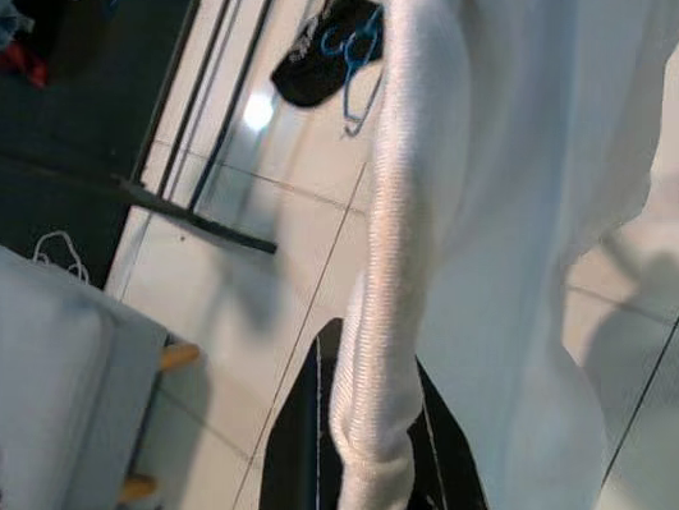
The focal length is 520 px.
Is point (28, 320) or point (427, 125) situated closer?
point (427, 125)

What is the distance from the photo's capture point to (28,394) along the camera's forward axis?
0.836 meters

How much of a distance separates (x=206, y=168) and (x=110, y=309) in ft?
1.229

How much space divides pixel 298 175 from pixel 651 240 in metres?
0.607

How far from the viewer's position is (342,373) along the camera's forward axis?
2.59 inches

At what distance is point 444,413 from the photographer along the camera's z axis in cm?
7.6

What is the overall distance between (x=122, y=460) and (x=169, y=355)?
21.3 cm

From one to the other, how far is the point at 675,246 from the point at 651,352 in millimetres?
146

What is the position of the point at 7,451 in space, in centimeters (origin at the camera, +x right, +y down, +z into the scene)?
(-56.6, 33.5, 83.9)

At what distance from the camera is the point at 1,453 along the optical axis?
0.843m

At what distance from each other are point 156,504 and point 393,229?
1.213 metres

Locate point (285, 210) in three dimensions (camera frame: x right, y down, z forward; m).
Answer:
(-0.108, -0.089, 1.021)

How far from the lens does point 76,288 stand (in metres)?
0.946

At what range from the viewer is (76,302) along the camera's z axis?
86.9 cm

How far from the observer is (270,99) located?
1.078 m

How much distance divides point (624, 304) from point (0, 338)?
1028 millimetres

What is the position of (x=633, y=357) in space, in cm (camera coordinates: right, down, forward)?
(39.7, 13.9, 70.4)

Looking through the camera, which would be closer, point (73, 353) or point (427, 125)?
point (427, 125)

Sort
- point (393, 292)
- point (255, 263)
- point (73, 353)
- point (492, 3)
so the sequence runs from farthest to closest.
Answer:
point (255, 263)
point (73, 353)
point (492, 3)
point (393, 292)

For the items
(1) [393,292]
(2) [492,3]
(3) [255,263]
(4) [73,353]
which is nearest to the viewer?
(1) [393,292]

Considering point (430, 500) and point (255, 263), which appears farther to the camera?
point (255, 263)

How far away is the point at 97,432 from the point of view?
0.884 metres

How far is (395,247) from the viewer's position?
0.209ft
